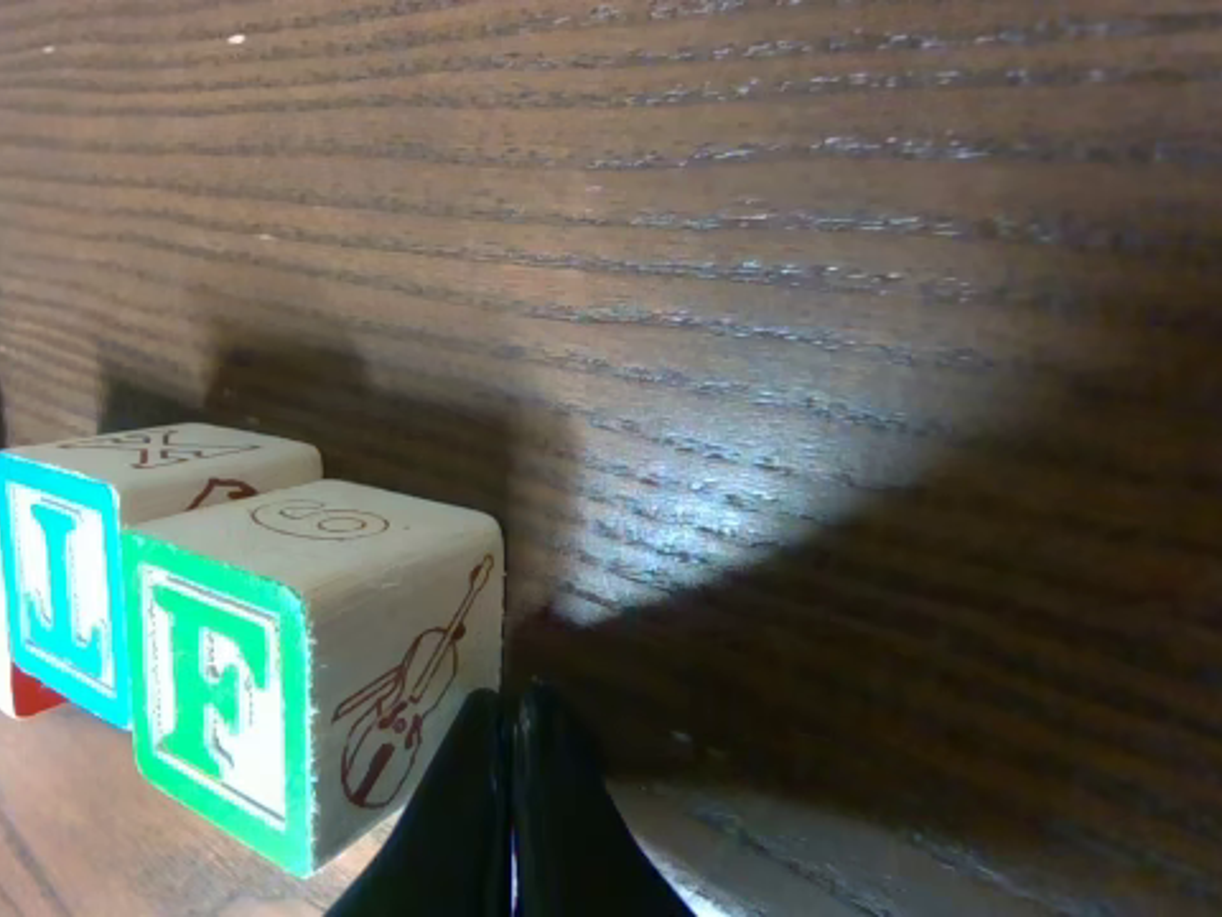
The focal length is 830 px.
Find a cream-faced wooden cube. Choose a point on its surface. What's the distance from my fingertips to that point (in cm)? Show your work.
Where the fingertips would meet: at (494, 758), depth ≈ 9.5 cm
Cream-faced wooden cube: at (314, 607), depth ≈ 7.4 cm
Forward = object depth − fingertip depth = 7.4 − 9.5 = -2.1 cm
Right of the fingertips ≈ -1.6 cm
Down from the fingertips ≈ -2.1 cm
Total distance = √(forward² + right² + down²) = √((-2.1)² + (-1.6)² + (-2.1)²) = 3.4 cm
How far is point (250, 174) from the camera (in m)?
0.112
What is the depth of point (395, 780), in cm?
8.6
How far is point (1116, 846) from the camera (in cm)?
6.5
